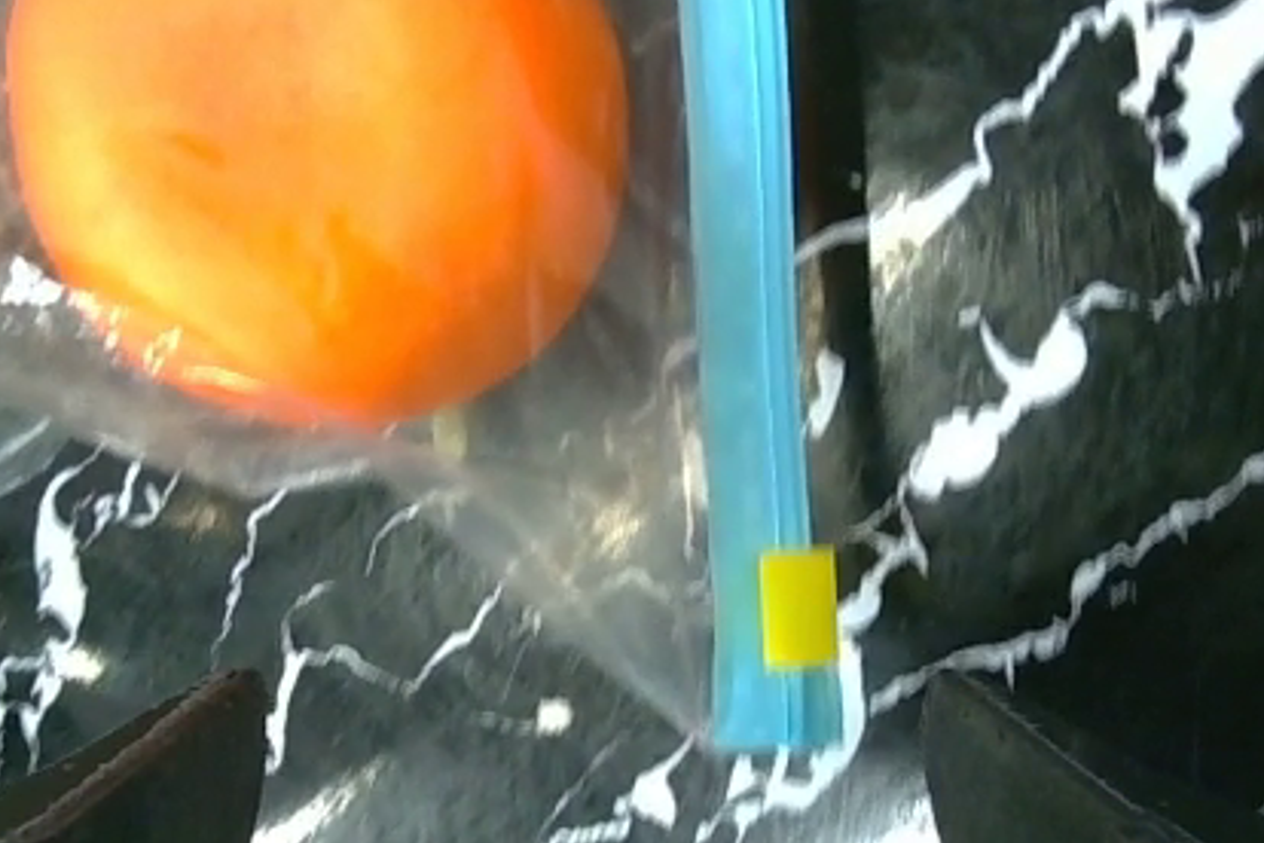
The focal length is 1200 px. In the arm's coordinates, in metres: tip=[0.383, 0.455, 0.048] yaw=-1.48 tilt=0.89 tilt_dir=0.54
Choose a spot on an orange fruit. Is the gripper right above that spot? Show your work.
Orange fruit: at (319, 80)
Where the gripper would land: (703, 653)
Gap right in the image ≈ -0.016 m
Gap up in the image ≈ 0.071 m
Image right, in the arm's axes = (cos(yaw), sin(yaw)) = (cos(-1.48), sin(-1.48)) = (0.091, -0.996)
Image up, in the arm's axes = (-sin(yaw), cos(yaw)) = (0.996, 0.091)
Move = gap right × image right + gap up × image up = -0.016 × (0.091, -0.996) + 0.071 × (0.996, 0.091) = (0.069, 0.022) m
Target = tip + move = (0.383, 0.455) + (0.069, 0.022) = (0.452, 0.477) m
Distance to move = √(0.069² + 0.022²) = 0.072 m
Lined up (within 0.02 m)? 0.072 ≥ 0.02, so no
